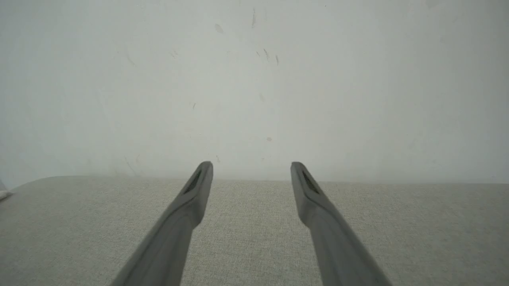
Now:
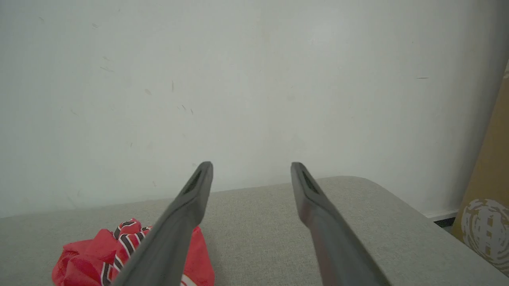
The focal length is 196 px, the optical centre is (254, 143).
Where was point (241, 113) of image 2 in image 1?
[352, 66]
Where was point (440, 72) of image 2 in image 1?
out of view
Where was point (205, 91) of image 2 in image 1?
[299, 27]
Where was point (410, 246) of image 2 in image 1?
out of view
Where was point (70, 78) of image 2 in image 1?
[122, 12]
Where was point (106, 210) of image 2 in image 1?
[159, 187]
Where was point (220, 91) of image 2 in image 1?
[323, 26]
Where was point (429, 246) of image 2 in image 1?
out of view
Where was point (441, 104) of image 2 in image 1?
out of view
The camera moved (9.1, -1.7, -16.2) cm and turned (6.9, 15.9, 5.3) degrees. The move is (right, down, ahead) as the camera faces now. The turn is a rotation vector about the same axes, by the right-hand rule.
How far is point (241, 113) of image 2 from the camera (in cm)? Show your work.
Same point in image 1: (352, 66)
Lens distortion: small
With the camera's turn undone = (352, 66) rotated by (-6.9, -15.9, -5.3) degrees = (283, 92)
Shift in x = 283 − 241 = 42 px
Pixels from centre = 283 − 254 = 29 px
Depth = (focal length × move right − pixels from centre × move ahead) ÷ shift = (196 × 9.1 − 29 × (-16.2)) ÷ 42 = (1783.6 − (-469.8)) ÷ 42 = 2253.4 ÷ 42 = 53.7 cm
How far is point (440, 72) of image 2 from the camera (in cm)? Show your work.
Same point in image 1: out of view, so can't triangulate
Estimated depth ≈ 53.9 cm
